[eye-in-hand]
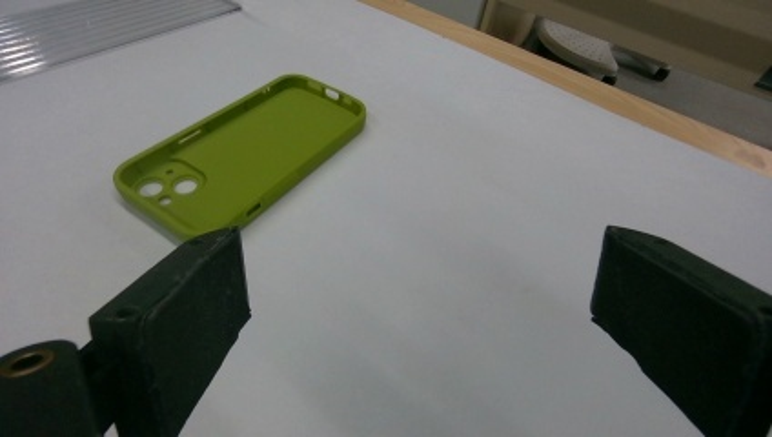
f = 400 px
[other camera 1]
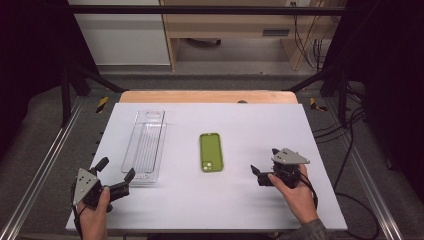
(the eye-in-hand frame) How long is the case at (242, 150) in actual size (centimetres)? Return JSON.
{"estimate_cm": 15.4}
